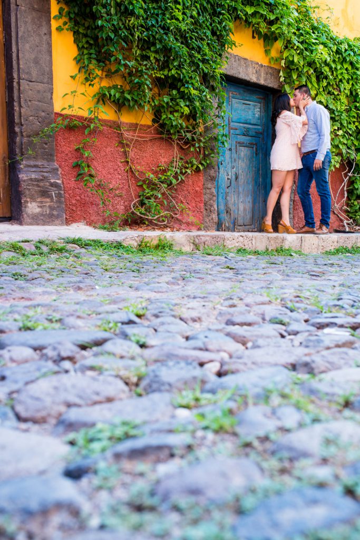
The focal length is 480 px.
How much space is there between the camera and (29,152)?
4.96 meters

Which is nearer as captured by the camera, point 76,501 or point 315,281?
point 76,501

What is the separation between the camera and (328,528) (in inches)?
25.0

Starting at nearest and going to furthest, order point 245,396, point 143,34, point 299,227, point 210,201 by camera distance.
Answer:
point 245,396 → point 143,34 → point 210,201 → point 299,227

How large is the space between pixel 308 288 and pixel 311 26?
21.6 feet

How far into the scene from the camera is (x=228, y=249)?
5.32 meters

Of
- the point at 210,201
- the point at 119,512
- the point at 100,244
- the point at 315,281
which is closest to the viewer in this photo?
the point at 119,512

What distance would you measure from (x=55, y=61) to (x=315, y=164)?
3.47 m

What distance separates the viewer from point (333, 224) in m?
8.95

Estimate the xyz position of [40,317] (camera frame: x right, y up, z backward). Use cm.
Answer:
(-55, -19, -188)

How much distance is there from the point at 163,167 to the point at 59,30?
1.97 meters

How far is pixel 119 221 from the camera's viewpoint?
5750mm

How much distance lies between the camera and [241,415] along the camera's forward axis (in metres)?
0.98

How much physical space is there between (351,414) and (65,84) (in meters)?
5.09

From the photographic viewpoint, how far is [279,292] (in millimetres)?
2613

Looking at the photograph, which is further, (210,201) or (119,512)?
(210,201)

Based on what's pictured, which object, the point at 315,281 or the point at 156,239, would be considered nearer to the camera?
the point at 315,281

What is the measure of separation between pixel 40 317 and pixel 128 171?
13.9 feet

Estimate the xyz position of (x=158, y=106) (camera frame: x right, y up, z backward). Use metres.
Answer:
(-0.26, 2.04, -5.96)

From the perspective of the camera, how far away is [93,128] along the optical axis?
5.50 m

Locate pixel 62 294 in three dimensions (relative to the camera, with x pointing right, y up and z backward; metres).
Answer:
(-0.60, -0.13, -2.45)

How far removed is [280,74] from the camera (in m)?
7.48

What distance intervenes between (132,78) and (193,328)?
4.52 metres
